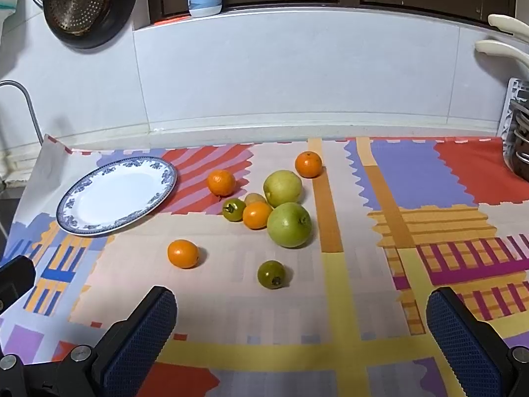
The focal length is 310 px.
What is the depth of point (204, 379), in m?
0.21
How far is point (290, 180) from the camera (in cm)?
38.1
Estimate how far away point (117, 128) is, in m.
0.53
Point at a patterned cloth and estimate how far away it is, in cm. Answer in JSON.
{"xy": [320, 388], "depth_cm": 20.6}
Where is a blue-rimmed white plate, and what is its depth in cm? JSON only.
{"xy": [122, 191], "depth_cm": 43.6}
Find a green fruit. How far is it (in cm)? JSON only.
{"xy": [290, 227], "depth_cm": 31.8}
